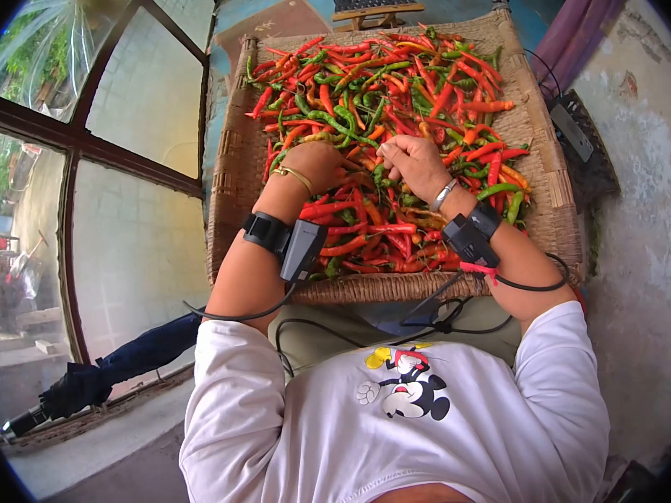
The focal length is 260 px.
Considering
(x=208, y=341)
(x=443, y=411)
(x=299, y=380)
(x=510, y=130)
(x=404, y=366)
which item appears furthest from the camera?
(x=510, y=130)

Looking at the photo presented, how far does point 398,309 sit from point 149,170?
35.11 inches

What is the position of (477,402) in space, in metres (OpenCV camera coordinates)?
(0.136, 0.146, 0.190)

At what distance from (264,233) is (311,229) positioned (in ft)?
0.173

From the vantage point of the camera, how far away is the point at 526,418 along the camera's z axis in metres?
0.147

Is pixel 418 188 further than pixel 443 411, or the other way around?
pixel 418 188

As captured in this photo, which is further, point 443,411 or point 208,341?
point 208,341

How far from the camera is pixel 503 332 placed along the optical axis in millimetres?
351

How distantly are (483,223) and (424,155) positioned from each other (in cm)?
10.5

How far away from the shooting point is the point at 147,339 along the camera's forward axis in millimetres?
436

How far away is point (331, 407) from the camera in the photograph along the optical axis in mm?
223

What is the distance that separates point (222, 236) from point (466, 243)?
1.048 feet

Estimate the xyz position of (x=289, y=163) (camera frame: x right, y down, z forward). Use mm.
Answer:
(-57, -109, 304)

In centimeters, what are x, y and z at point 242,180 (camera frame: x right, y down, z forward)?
(-15.8, -11.9, 40.5)

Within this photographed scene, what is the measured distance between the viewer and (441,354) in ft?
0.907

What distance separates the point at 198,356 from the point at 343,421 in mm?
168

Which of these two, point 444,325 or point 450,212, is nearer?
point 450,212

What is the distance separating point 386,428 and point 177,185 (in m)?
0.922

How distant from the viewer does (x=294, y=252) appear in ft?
0.901

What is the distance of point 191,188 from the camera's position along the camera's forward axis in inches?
32.83

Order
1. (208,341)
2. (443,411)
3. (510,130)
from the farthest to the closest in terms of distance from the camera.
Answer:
1. (510,130)
2. (208,341)
3. (443,411)

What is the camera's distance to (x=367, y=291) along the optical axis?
1.048ft

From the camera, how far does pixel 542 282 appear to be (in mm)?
218
